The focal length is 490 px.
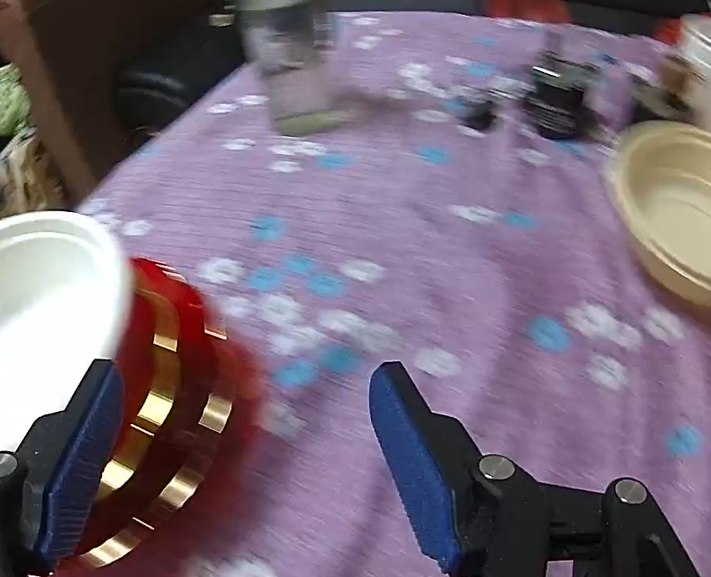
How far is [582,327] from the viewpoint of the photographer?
0.27m

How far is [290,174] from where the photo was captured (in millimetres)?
395

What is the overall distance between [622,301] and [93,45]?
1.39m

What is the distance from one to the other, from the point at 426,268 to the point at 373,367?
0.261ft

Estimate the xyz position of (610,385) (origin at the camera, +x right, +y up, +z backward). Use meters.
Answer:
(0.145, -0.056, -0.245)

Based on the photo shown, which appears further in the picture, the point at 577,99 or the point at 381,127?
the point at 381,127

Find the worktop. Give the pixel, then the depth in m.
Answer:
[412, 249], 0.327 m

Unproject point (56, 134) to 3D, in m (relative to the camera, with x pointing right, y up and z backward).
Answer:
(-0.863, 0.449, -1.187)

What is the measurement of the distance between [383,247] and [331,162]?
111mm

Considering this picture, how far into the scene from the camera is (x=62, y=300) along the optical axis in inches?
9.17

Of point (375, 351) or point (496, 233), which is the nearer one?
point (375, 351)

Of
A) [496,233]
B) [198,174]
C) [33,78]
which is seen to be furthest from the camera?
[33,78]

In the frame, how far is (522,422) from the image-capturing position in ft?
0.79

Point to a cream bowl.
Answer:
(698, 213)

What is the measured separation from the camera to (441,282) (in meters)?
0.31

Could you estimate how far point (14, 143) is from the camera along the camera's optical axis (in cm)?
138.8

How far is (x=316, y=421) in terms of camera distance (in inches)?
9.86

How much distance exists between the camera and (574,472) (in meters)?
0.22

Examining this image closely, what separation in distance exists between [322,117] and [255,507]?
1.119ft
